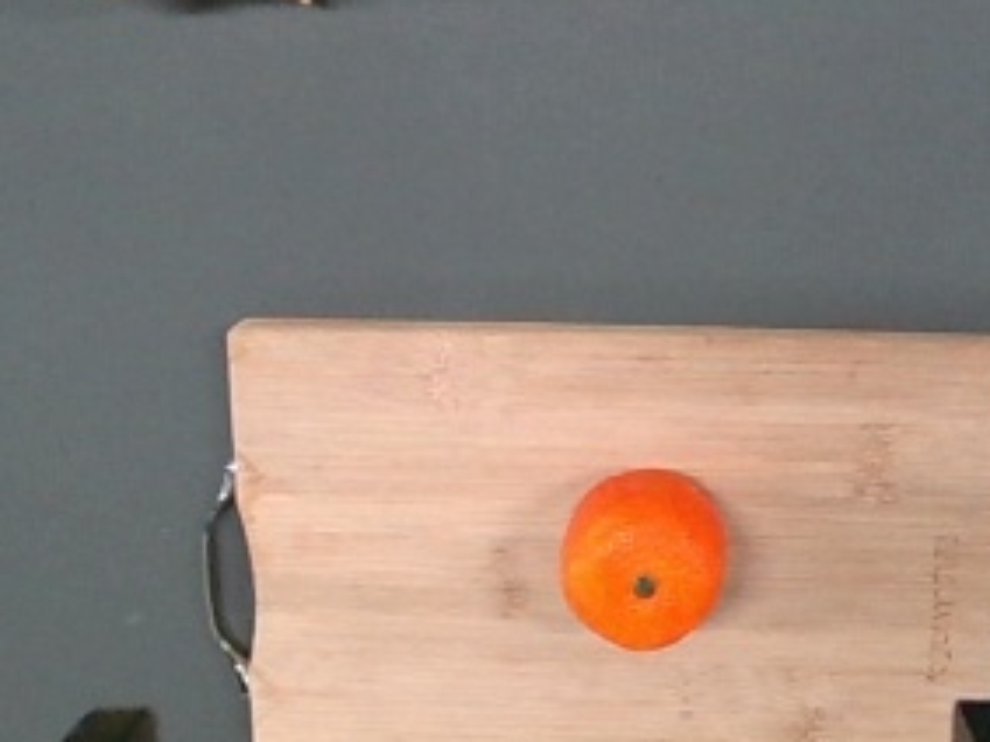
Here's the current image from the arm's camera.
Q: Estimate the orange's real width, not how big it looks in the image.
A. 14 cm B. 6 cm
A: B
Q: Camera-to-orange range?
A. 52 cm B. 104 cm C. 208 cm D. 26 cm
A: A
